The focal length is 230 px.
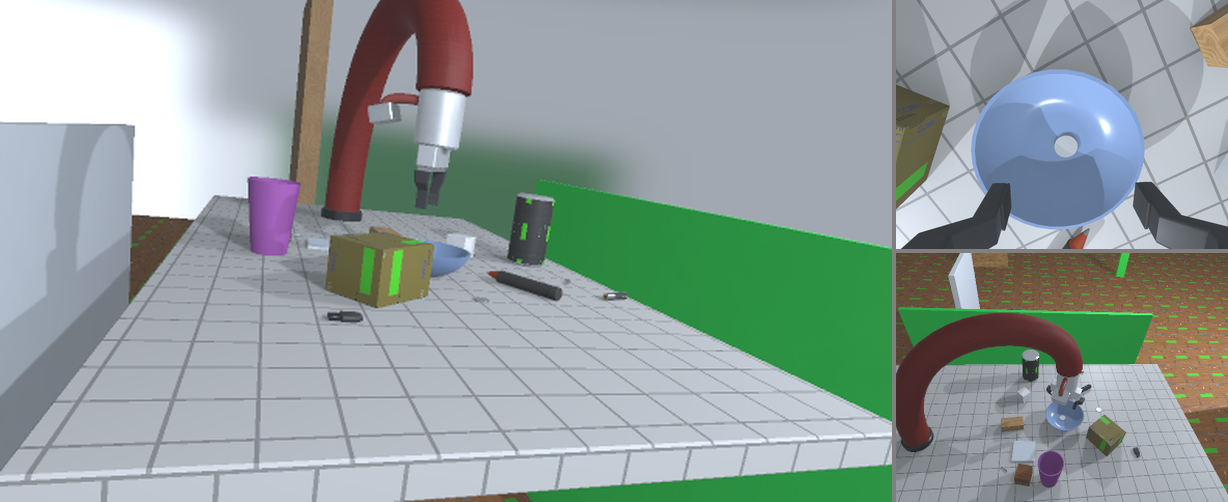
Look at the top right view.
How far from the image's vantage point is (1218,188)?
0.236 m

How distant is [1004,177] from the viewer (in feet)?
0.672

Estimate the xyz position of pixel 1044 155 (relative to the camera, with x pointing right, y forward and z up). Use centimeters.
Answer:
(-1.7, 21.5, -2.9)

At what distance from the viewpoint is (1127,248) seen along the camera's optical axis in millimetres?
254

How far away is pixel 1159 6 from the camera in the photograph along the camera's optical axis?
0.185m

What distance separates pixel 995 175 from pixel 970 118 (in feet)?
0.184

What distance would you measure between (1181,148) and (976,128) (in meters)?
0.187

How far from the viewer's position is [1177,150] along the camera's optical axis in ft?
0.730

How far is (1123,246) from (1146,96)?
16.5 centimetres

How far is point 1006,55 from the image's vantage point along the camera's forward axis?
0.192 metres

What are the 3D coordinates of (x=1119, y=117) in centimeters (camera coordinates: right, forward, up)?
(4.7, 18.8, 0.6)

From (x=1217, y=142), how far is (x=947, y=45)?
258mm

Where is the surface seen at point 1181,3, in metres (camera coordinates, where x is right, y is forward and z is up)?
(0.096, 0.185, 0.097)

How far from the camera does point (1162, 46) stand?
194 mm

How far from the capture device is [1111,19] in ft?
0.613

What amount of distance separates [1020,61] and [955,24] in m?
0.059

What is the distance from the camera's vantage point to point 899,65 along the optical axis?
19.1 centimetres
